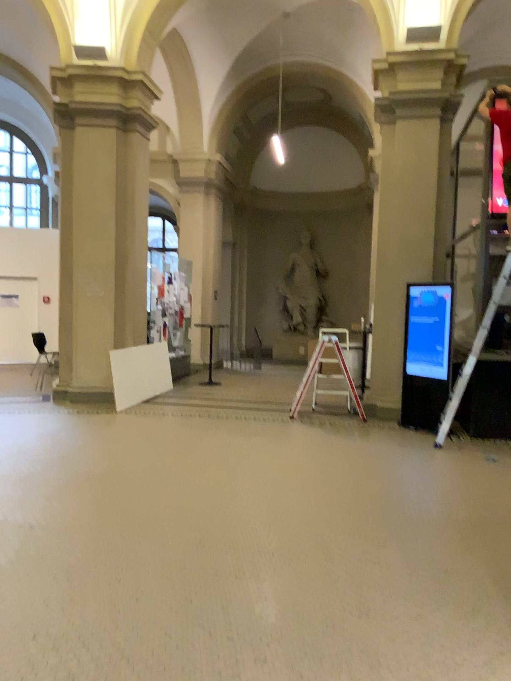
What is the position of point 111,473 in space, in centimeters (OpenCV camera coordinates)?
(-121, 113, 473)

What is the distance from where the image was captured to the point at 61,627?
2555 millimetres

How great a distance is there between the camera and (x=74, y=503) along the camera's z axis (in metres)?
4.07

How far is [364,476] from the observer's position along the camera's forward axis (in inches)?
194

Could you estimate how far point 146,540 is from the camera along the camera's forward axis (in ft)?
11.5

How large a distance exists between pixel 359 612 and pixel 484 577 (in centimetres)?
87

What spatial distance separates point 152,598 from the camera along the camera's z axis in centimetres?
282

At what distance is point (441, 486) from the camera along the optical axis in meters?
4.69

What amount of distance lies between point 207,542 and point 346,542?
87cm

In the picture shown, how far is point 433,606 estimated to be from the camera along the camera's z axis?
2.83 m

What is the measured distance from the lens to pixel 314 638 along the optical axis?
2.54m

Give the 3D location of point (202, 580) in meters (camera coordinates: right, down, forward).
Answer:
(-0.29, 1.29, 3.03)

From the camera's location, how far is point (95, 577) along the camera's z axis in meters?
3.02

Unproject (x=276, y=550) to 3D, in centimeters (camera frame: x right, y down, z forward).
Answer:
(12, 128, 341)
